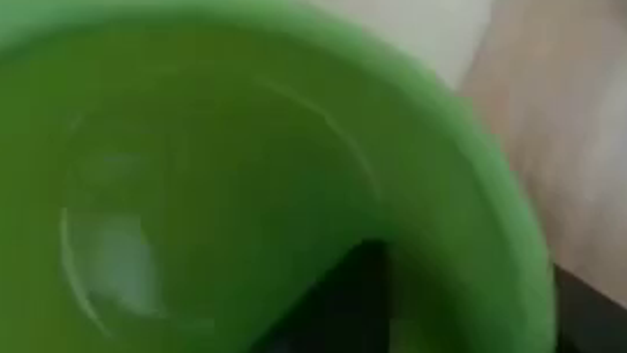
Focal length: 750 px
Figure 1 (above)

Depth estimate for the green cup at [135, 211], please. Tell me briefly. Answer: About 107 millimetres.
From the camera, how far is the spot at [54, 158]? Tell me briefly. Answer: Around 104 millimetres.
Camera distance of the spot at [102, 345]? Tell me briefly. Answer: About 110 millimetres.
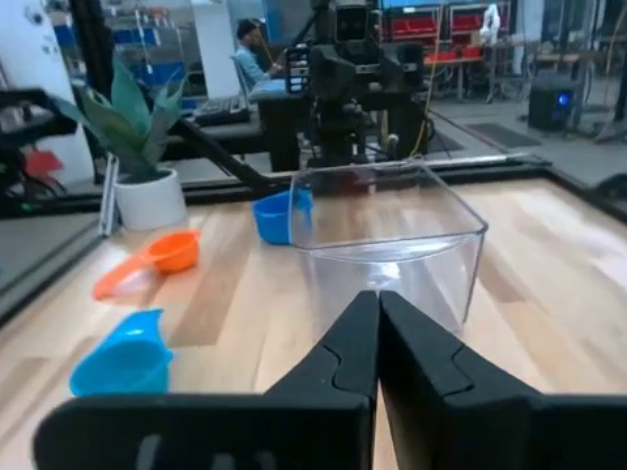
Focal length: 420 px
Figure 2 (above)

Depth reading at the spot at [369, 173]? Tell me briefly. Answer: 539 millimetres, roughly.
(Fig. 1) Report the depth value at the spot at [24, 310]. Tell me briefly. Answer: I'd say 106 millimetres.
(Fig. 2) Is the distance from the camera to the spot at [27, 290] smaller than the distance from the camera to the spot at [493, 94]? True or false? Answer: true
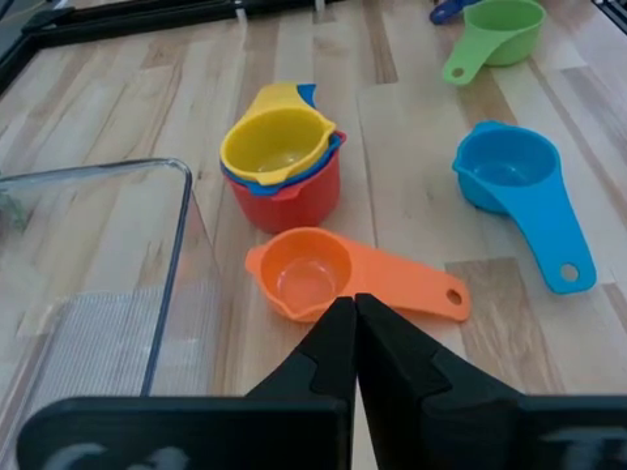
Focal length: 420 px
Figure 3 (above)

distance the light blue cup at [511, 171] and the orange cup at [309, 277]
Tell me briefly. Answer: My estimate is 170 millimetres.
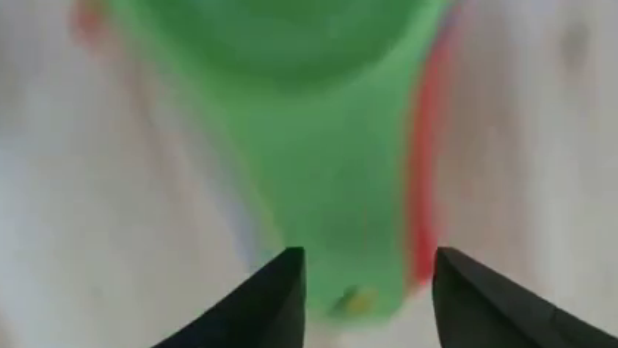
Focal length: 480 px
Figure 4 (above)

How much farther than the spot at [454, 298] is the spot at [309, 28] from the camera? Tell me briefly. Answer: Something like 64 millimetres.
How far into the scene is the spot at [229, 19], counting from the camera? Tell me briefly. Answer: I'd estimate 153 millimetres.
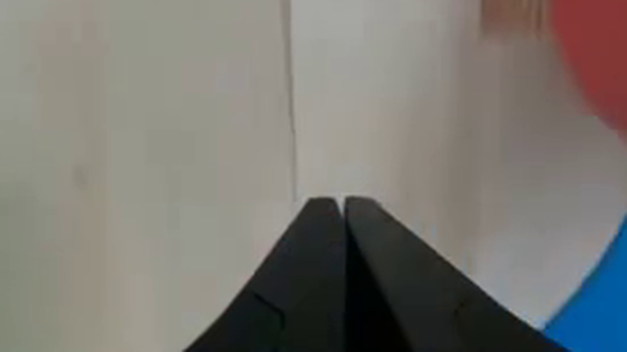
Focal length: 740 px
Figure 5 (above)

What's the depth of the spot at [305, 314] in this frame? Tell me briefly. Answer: Somewhere near 71 millimetres.
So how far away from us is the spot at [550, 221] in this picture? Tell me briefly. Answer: Close to 182 millimetres.
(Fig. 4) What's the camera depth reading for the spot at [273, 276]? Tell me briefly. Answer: Somewhere near 87 millimetres.
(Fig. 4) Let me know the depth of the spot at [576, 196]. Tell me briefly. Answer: Around 165 millimetres.
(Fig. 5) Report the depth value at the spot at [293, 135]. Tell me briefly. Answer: The spot at [293, 135] sits about 167 millimetres away.
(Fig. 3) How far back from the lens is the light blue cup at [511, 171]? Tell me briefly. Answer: I'd estimate 313 millimetres.
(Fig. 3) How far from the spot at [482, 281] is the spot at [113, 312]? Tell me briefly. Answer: approx 246 millimetres
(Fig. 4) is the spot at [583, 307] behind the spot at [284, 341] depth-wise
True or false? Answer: true
